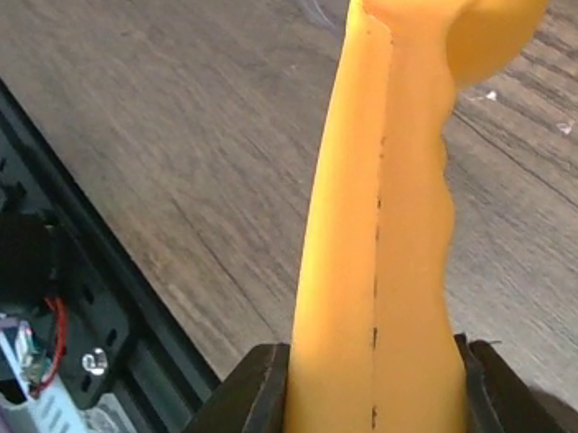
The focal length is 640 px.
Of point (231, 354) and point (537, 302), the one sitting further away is point (231, 354).
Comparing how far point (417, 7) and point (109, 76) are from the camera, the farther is point (109, 76).
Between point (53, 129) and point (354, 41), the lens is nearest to point (354, 41).
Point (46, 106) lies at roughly 0.47m from the camera.
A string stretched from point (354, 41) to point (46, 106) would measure 0.40m.
